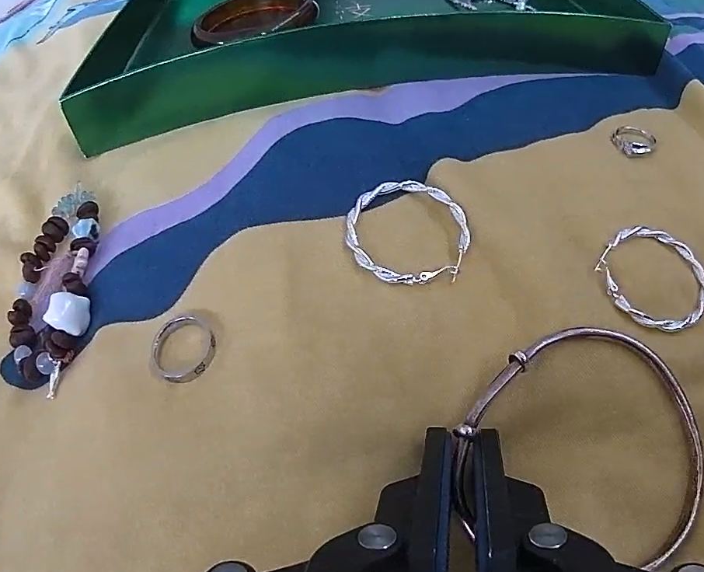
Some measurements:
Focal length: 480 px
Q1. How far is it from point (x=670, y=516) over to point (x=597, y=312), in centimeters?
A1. Just about 6.3 cm.

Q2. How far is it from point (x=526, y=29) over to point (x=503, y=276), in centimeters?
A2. Just about 12.8 cm.

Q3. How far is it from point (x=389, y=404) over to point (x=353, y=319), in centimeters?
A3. Just about 2.7 cm.

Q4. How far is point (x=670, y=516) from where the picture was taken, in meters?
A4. Around 0.091 m.

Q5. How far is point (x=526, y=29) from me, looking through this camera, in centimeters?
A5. About 18.5 cm from the camera.

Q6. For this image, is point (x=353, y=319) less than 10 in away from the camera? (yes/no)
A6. yes

